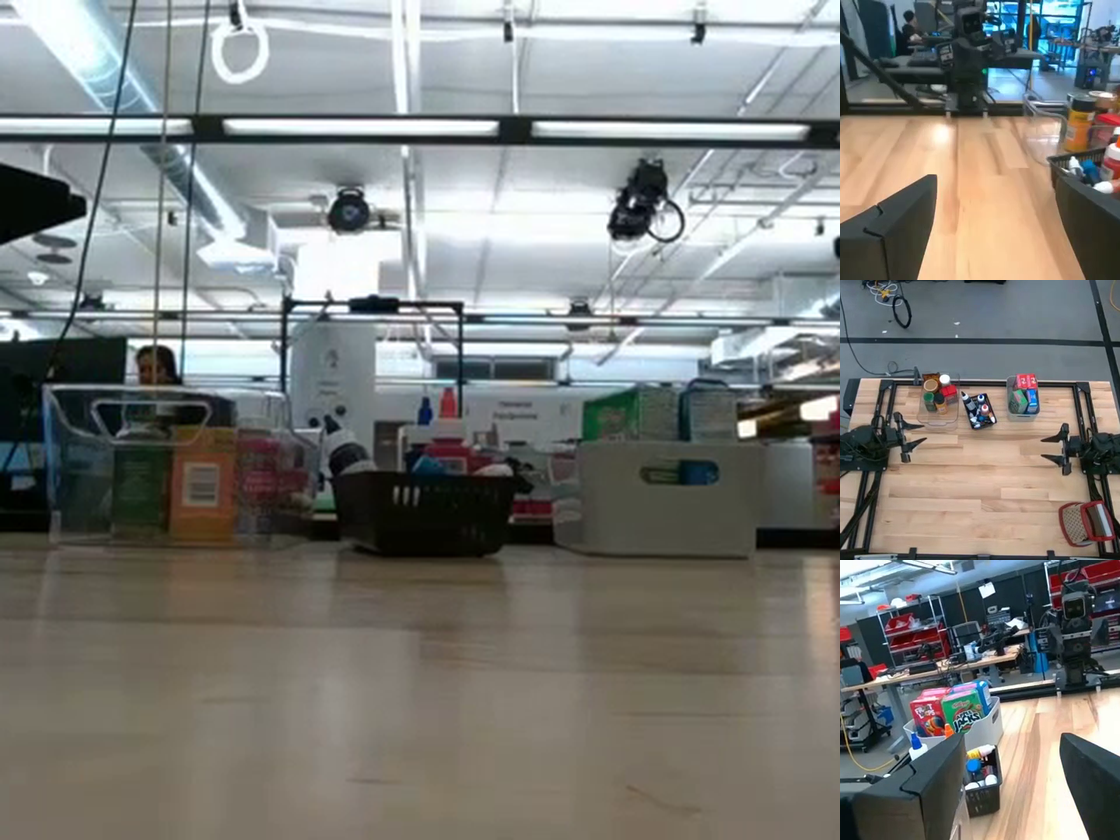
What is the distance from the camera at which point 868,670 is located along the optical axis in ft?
8.680

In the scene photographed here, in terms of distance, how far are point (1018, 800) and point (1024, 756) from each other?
121mm

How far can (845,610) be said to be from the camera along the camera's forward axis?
492.3 centimetres

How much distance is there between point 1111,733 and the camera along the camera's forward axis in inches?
18.43

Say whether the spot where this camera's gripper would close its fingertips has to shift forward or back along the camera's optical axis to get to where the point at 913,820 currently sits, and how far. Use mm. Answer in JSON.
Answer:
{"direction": "back", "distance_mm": 53}

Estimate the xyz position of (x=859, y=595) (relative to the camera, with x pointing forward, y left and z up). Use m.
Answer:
(4.914, 2.310, 2.003)

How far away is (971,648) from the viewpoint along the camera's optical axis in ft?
7.407

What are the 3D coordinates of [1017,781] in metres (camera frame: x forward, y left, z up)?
(0.401, -0.061, -0.132)

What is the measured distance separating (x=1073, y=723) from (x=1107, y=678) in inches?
10.06

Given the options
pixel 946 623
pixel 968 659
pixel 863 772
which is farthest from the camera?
pixel 946 623

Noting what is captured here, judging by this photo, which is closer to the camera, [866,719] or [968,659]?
[968,659]

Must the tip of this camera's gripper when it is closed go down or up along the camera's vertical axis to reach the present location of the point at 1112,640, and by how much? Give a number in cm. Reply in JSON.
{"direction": "up", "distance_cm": 14.7}

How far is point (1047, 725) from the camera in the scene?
1.852ft

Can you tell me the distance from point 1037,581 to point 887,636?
9.588ft

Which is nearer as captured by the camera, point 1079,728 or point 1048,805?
point 1048,805

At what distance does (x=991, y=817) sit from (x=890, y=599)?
209.83 inches

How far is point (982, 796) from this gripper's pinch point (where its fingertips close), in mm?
250

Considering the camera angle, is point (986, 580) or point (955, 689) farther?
point (986, 580)

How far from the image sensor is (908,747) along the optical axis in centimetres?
281.0

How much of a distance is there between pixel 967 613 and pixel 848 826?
490.2 cm

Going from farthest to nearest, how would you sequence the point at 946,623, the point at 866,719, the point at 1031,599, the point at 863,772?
the point at 946,623
the point at 1031,599
the point at 866,719
the point at 863,772

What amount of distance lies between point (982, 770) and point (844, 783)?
2436 mm

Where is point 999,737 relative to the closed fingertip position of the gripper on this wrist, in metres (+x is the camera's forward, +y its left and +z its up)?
(0.441, -0.027, -0.063)

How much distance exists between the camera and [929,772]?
0.229 feet

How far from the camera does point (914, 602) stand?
4.777 meters

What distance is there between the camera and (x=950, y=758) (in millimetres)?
84

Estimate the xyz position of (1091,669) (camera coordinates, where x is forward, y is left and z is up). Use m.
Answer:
(0.736, -0.334, 0.092)
